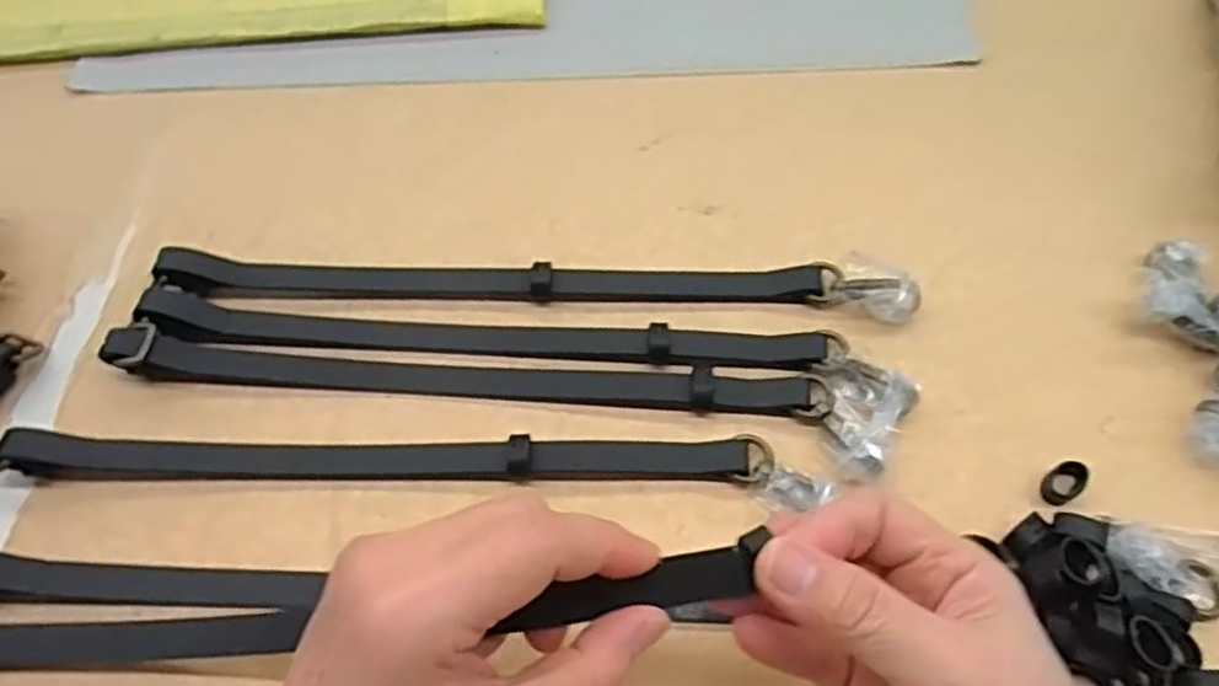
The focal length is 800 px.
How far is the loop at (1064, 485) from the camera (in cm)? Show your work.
Opposite edges: (1039, 482), (1088, 482)
True span: about 2.1 cm
Span in the image = 1088 - 1039 = 49 px
Depth = focal length * true span / span in the image = 800 * 2.1 / 49 = 34.3 cm
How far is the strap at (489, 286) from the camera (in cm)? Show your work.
Opposite edges: (156, 262), (918, 291)
True span: about 38.4 cm
Span in the image = sqrt((918 - 156)^2 + (291 - 262)^2) = 763 px
Depth = focal length * true span / span in the image = 800 * 38.4 / 763 = 40.3 cm
